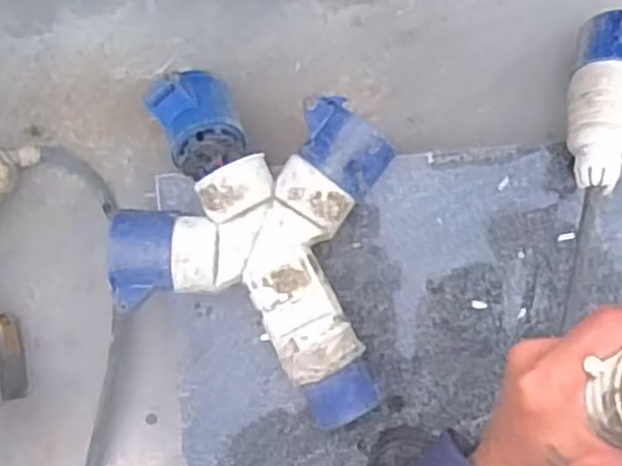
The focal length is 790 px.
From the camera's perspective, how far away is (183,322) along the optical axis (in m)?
0.53

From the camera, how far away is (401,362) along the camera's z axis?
0.53 m

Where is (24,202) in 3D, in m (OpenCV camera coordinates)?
(-0.201, -0.021, 0.550)

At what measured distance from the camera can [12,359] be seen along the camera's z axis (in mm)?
542

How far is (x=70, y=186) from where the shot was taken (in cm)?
55.6

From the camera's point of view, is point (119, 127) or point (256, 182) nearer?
point (256, 182)

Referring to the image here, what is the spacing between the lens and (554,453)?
0.33 meters

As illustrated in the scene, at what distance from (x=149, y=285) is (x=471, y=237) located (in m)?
0.21

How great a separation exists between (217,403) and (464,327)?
17.3 centimetres

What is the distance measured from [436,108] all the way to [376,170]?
3.91 inches

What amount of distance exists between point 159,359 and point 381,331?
15.8 centimetres

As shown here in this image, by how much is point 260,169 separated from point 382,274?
0.11 metres

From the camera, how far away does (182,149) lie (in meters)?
0.48

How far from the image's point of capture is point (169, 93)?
48.8 cm

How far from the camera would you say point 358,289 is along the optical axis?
1.725 feet

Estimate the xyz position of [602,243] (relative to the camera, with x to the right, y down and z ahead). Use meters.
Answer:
(0.190, 0.008, 0.522)

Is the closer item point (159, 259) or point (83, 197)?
point (159, 259)

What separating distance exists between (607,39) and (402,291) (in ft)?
0.67

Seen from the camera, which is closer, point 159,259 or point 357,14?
point 159,259

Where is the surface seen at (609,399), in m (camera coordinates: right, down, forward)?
(0.118, 0.066, 0.315)

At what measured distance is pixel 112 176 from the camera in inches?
21.97
